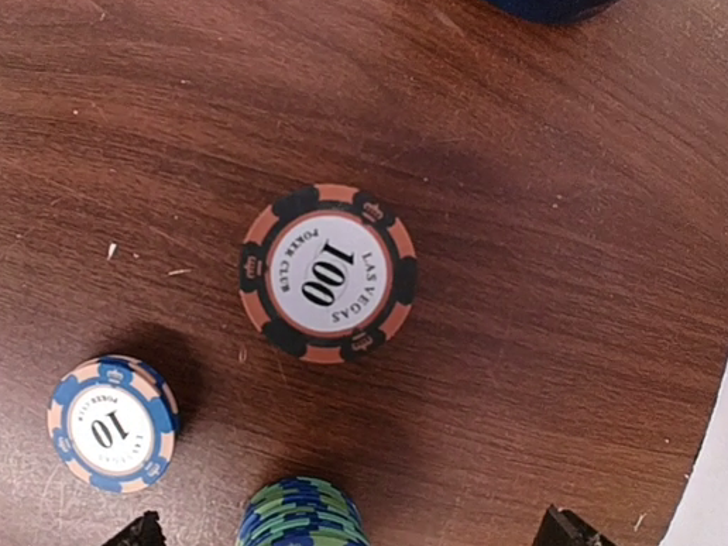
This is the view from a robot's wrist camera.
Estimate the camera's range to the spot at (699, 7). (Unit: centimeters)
17.2 centimeters
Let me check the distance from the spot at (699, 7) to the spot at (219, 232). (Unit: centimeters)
24.3 centimeters
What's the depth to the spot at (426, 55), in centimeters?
15.0 centimeters
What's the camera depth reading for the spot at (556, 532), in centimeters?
8.4 centimeters
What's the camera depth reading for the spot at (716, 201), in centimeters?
17.0 centimeters
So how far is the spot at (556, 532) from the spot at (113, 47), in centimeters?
18.7 centimeters
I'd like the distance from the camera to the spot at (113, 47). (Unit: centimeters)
13.5 centimeters
